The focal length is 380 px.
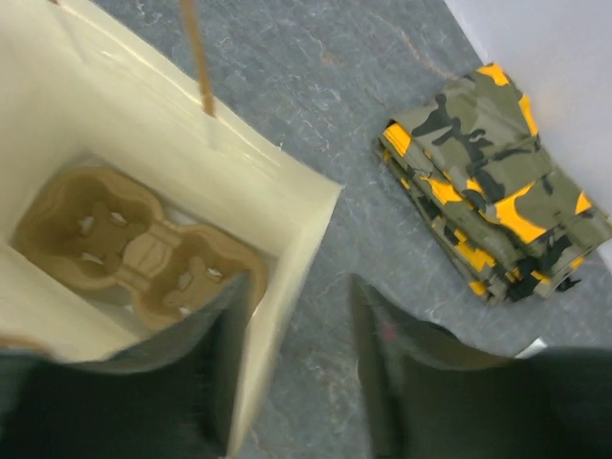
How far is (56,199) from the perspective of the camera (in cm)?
33.4

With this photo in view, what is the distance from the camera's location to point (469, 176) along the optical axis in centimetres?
46.7

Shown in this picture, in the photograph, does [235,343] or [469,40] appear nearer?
[235,343]

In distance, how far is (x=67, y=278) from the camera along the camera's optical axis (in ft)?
1.043

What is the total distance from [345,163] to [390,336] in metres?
0.403

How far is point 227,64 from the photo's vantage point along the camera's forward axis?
0.476 m

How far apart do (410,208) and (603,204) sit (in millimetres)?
291

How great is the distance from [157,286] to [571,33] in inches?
23.43

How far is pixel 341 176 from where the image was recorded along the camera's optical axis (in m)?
0.467

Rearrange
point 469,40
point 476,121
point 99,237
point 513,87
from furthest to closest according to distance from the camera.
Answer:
point 469,40
point 513,87
point 476,121
point 99,237

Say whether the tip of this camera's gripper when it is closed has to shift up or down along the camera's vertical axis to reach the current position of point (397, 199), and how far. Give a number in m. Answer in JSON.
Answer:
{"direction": "up", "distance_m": 0.060}

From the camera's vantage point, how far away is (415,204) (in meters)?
0.479

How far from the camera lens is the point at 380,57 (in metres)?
0.545

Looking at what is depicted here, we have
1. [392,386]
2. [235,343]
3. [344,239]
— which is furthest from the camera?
[344,239]

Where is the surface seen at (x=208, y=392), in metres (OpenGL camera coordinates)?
(-0.022, -0.037, -0.085)

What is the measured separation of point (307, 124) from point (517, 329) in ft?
1.211

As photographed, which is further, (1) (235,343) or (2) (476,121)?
(2) (476,121)

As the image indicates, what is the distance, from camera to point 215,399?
0.297ft

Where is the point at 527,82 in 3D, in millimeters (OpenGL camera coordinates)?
(337, 223, -558)

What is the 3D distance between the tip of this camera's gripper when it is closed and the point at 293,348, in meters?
0.260

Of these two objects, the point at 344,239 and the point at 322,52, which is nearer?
the point at 344,239

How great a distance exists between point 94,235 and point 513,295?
0.460 metres

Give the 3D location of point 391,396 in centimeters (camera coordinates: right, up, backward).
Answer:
(1.9, -3.6, -8.1)

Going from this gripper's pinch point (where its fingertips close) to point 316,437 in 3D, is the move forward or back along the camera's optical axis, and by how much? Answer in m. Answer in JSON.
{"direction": "forward", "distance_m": 0.219}

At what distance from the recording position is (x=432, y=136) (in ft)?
1.524

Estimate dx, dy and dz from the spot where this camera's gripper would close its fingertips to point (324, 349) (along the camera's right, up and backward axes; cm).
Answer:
(2.4, -10.5, -24.7)

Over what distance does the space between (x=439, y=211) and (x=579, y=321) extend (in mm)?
244
